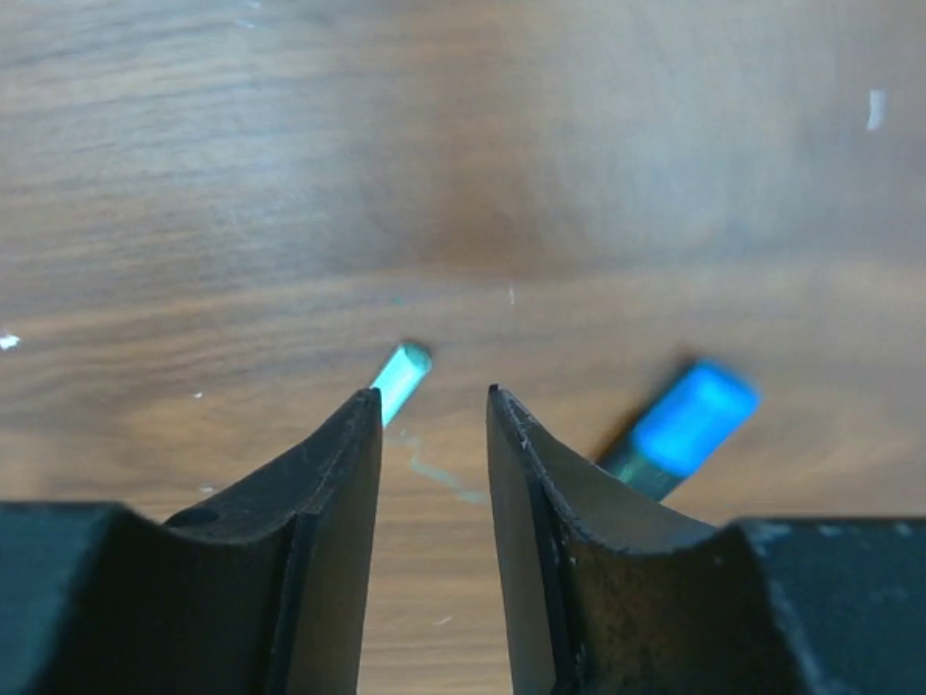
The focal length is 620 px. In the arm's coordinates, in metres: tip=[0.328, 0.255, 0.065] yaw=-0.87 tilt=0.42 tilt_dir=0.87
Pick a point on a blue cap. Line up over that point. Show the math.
Blue cap: pixel (712, 401)
Where the gripper would land: (446, 312)
Gap right in the image ≈ 0.083 m
Gap up in the image ≈ -0.021 m
Image right, in the arm's axes = (cos(yaw), sin(yaw)) = (cos(-0.87), sin(-0.87)) = (0.645, -0.764)
Image up, in the arm's axes = (-sin(yaw), cos(yaw)) = (0.764, 0.645)
Move = gap right × image right + gap up × image up = 0.083 × (0.645, -0.764) + (-0.021) × (0.764, 0.645) = (0.037, -0.077) m
New position = tip + move = (0.328, 0.255) + (0.037, -0.077) = (0.365, 0.178) m
Length of the move = √(0.037² + (-0.077)²) = 0.085 m
Lined up before the move (within 0.02 m)? 0.085 ≥ 0.02, so no
